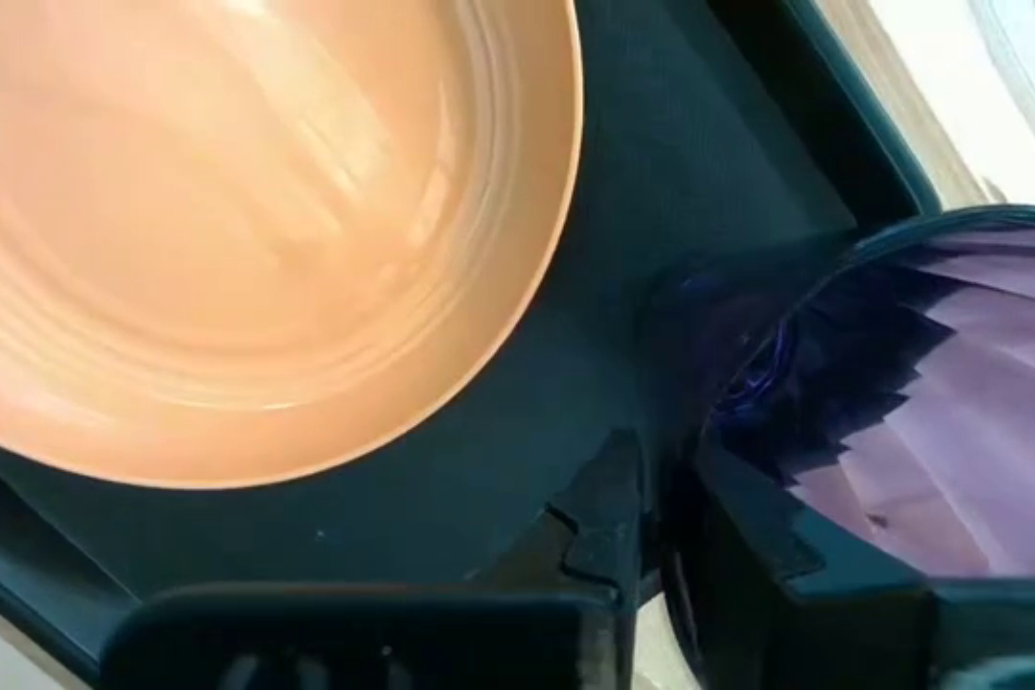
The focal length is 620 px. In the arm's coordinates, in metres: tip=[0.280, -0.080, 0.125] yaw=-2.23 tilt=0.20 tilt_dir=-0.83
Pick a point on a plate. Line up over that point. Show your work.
Plate: pixel (276, 169)
Spot straight below the gripper: (618, 338)
Gap right in the image ≈ -0.120 m
Gap up in the image ≈ 0.062 m
Image right, in the arm's axes = (cos(yaw), sin(yaw)) = (cos(-2.23), sin(-2.23)) = (-0.612, -0.790)
Image up, in the arm's axes = (-sin(yaw), cos(yaw)) = (0.790, -0.612)
Move = gap right * image right + gap up * image up = -0.120 * (-0.612, -0.790) + 0.062 * (0.790, -0.612) = (0.122, 0.057) m
Goal = tip + move = (0.280, -0.080) + (0.122, 0.057) = (0.402, -0.023) m
Distance to move = sqrt(0.122^2 + 0.057^2) = 0.135 m
Lined up before the move (within 0.02 m)? 0.135 >= 0.02, so no
